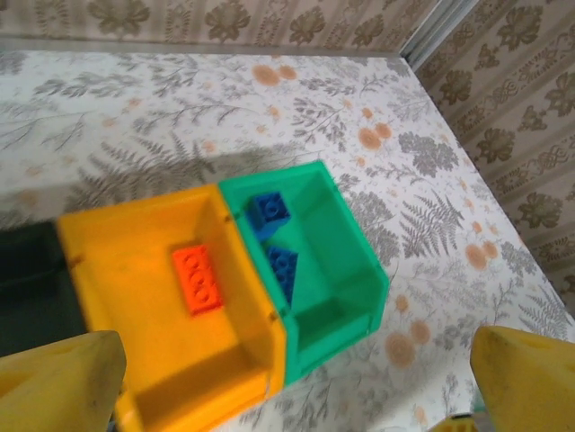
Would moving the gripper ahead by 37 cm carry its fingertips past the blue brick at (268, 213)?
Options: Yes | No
Yes
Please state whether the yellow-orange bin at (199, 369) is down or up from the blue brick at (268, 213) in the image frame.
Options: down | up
down
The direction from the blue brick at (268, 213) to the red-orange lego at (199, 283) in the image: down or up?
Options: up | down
down
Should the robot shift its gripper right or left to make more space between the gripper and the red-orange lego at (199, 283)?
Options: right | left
right
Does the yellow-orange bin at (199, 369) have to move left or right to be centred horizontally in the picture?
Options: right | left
right
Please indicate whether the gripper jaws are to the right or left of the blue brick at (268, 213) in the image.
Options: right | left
right
